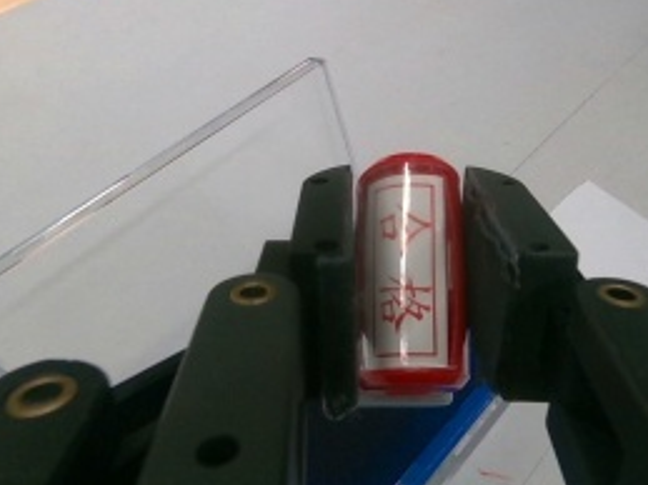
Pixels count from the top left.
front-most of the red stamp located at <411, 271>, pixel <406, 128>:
The red stamp located at <411, 271>
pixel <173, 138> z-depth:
29.4 cm
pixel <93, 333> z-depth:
23.3 cm
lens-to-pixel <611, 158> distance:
28.5 cm
